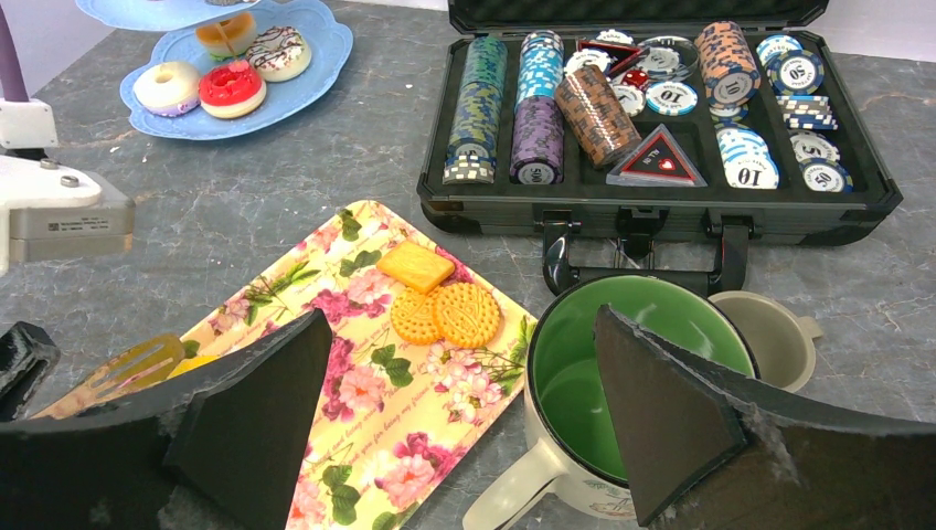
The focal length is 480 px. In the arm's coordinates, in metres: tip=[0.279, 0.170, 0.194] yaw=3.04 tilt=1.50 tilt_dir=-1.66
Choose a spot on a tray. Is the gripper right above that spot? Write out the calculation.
Tray: at (421, 414)
Going straight down, the gripper lands at: (492, 459)
Error right in the image ~ -0.046 m
Error up in the image ~ 0.028 m
Image right, in the arm's axes = (cos(yaw), sin(yaw)) = (cos(3.04), sin(3.04)) = (-0.995, 0.101)
Image up, in the arm's axes = (-sin(yaw), cos(yaw)) = (-0.101, -0.995)
Move = error right * image right + error up * image up = -0.046 * (-0.995, 0.101) + 0.028 * (-0.101, -0.995) = (0.043, -0.033) m
Goal = tip + move = (0.279, 0.170) + (0.043, -0.033) = (0.322, 0.137) m
Distance to move = sqrt(0.043**2 + (-0.033)**2) = 0.054 m
Lined up (within 0.02 m)? 0.054 >= 0.02, so no
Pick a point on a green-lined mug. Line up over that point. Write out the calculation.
Green-lined mug: at (570, 466)
Going straight down, the gripper lands at: (492, 459)
Error right in the image ~ 0.038 m
Error up in the image ~ -0.025 m
Image right, in the arm's axes = (cos(yaw), sin(yaw)) = (cos(3.04), sin(3.04)) = (-0.995, 0.101)
Image up, in the arm's axes = (-sin(yaw), cos(yaw)) = (-0.101, -0.995)
Move = error right * image right + error up * image up = 0.038 * (-0.995, 0.101) + (-0.025) * (-0.101, -0.995) = (-0.035, 0.029) m
Goal = tip + move = (0.279, 0.170) + (-0.035, 0.029) = (0.244, 0.199) m
Distance to move = sqrt((-0.035)**2 + 0.029**2) = 0.045 m
Lined up to begin with (within 0.02 m)? 0.045 >= 0.02, so no
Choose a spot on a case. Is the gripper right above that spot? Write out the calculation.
Case: at (720, 214)
Going straight down, the gripper lands at: (492, 459)
Error right in the image ~ 0.163 m
Error up in the image ~ 0.144 m
Image right, in the arm's axes = (cos(yaw), sin(yaw)) = (cos(3.04), sin(3.04)) = (-0.995, 0.101)
Image up, in the arm's axes = (-sin(yaw), cos(yaw)) = (-0.101, -0.995)
Move = error right * image right + error up * image up = 0.163 * (-0.995, 0.101) + 0.144 * (-0.101, -0.995) = (-0.177, -0.127) m
Goal = tip + move = (0.279, 0.170) + (-0.177, -0.127) = (0.102, 0.043) m
Distance to move = sqrt((-0.177)**2 + (-0.127)**2) = 0.218 m
Lined up (within 0.02 m)? 0.218 >= 0.02, so no
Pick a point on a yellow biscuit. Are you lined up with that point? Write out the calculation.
Yellow biscuit: at (411, 264)
Going straight down, the gripper lands at: (492, 459)
Error right in the image ~ -0.057 m
Error up in the image ~ 0.138 m
Image right, in the arm's axes = (cos(yaw), sin(yaw)) = (cos(3.04), sin(3.04)) = (-0.995, 0.101)
Image up, in the arm's axes = (-sin(yaw), cos(yaw)) = (-0.101, -0.995)
Move = error right * image right + error up * image up = -0.057 * (-0.995, 0.101) + 0.138 * (-0.101, -0.995) = (0.043, -0.143) m
Goal = tip + move = (0.279, 0.170) + (0.043, -0.143) = (0.322, 0.027) m
Distance to move = sqrt(0.043**2 + (-0.143)**2) = 0.149 m
Lined up (within 0.02 m)? 0.149 >= 0.02, so no
